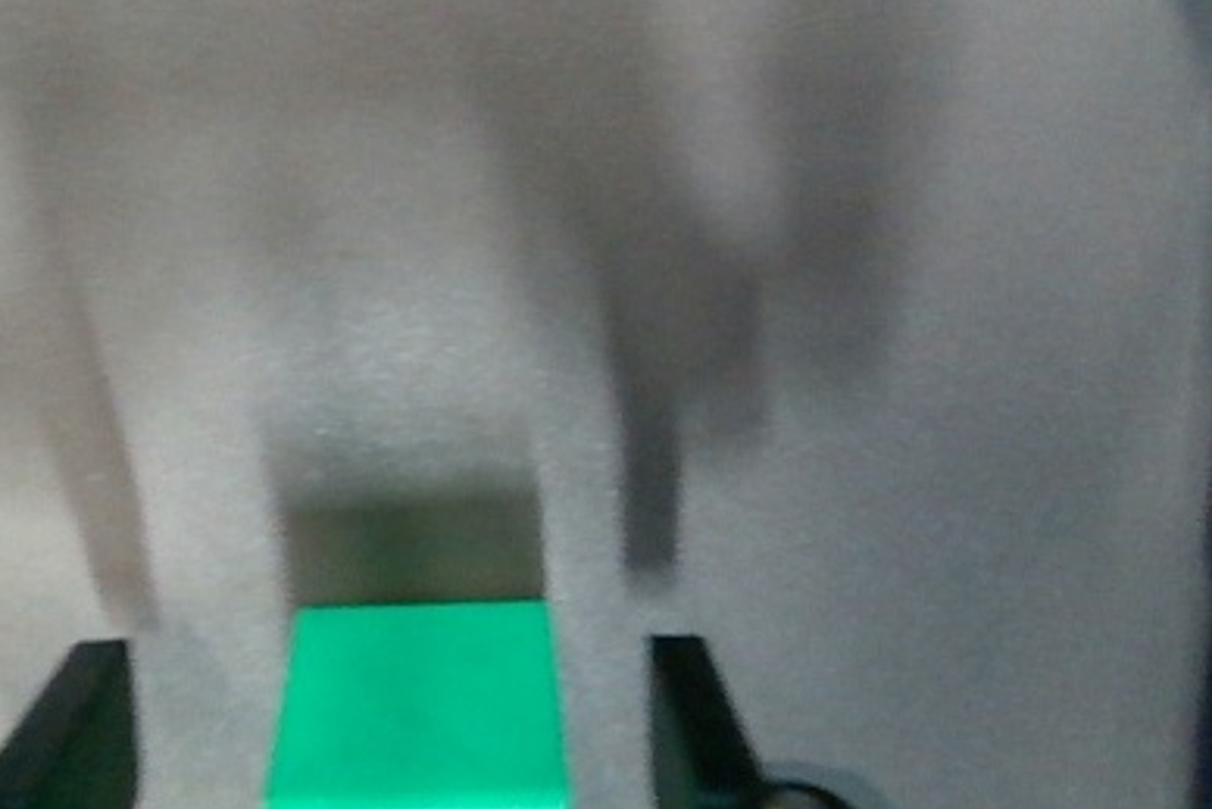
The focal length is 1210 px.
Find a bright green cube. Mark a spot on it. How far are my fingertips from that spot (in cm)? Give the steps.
Where the fingertips would meet: pixel (390, 682), depth ≈ 16.4 cm
Bright green cube: pixel (417, 785), depth ≈ 13.3 cm
Ahead = object depth − fingertip depth = 13.3 − 16.4 = -3.1 cm
Right of the fingertips ≈ 0.5 cm
Down from the fingertips ≈ 0.0 cm
Distance = √(ahead² + right² + down²) = √((-3.1)² + 0.5² + 0.0²) = 3.1 cm
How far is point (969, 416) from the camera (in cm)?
15.6
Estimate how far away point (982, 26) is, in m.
0.138
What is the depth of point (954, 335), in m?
0.152
